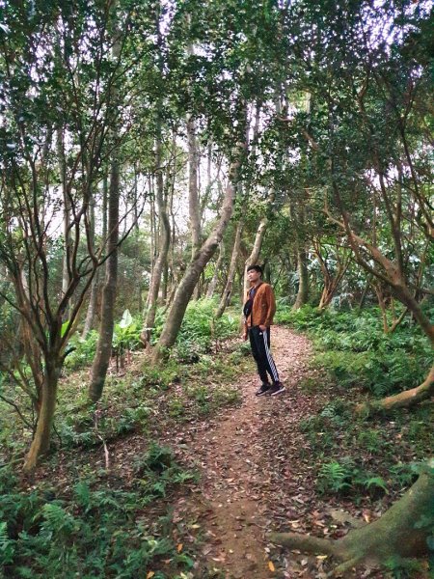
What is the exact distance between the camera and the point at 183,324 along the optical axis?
45.5 ft

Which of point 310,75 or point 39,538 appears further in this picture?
point 310,75

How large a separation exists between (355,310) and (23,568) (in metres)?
14.5

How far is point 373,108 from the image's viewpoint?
6250 millimetres

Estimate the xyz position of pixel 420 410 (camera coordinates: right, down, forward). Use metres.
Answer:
(2.76, 1.64, 5.97)

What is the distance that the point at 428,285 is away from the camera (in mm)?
13328

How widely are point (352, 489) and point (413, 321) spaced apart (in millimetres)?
8955

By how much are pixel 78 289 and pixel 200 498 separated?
1896 centimetres

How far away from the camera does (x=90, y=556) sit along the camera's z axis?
370 centimetres

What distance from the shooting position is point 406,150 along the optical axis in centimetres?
529

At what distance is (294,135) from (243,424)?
14.8 ft

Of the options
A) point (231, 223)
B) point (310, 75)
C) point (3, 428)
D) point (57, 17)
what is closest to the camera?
point (57, 17)

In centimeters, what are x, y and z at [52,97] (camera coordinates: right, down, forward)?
(-186, -216, 498)

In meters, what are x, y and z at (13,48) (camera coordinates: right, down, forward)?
(-2.25, -2.67, 4.89)

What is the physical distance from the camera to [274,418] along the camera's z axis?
6.77 meters

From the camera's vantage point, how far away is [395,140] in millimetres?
5977

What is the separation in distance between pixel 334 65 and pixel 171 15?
2214 mm

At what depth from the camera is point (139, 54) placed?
5754 mm

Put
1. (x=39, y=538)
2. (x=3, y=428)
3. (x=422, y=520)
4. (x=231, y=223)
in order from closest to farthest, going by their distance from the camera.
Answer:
(x=422, y=520), (x=39, y=538), (x=3, y=428), (x=231, y=223)

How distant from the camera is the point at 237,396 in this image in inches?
312

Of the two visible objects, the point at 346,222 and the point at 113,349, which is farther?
the point at 113,349

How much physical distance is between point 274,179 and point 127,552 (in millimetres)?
6310

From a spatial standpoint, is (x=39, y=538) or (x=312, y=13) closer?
(x=39, y=538)
